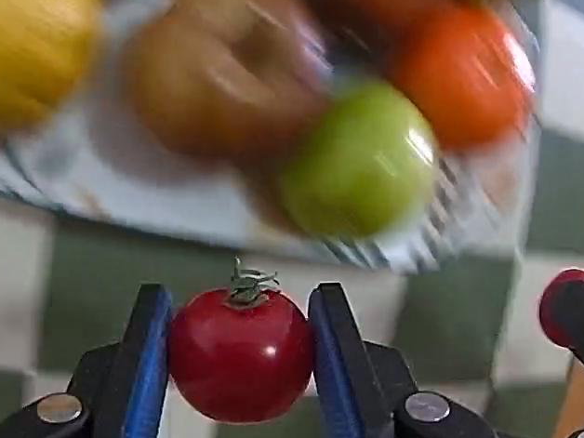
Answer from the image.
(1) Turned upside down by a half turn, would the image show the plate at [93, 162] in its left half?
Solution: no
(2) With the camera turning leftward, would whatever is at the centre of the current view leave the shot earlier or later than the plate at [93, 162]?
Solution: earlier
